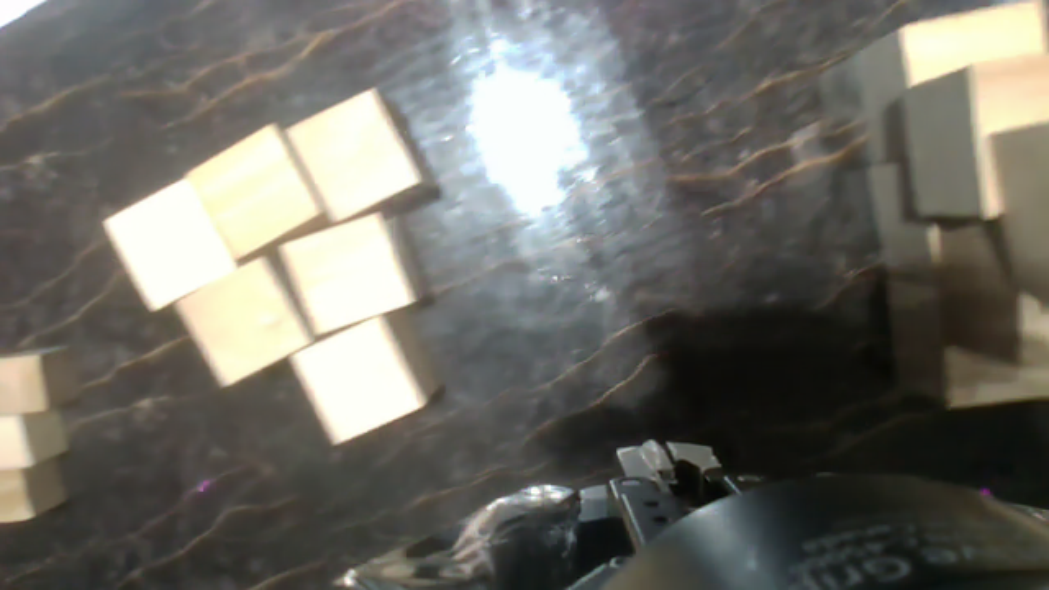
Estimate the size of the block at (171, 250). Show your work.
Actual size ≈ 5.0 cm
Edges: (145, 198), (193, 291)
Size in pixels = sqrt((193 - 145)^2 + (291 - 198)^2) = 105 px
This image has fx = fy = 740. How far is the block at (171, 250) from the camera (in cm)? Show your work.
Depth = focal length * actual size / size in pixels = 740 * 5.0 / 105 = 35.2 cm
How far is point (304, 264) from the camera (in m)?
0.36
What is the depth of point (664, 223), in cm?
39.8
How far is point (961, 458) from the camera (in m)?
0.40
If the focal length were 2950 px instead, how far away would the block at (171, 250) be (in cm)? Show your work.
Depth = focal length * actual size / size in pixels = 2950 * 5.0 / 105 = 140.5 cm
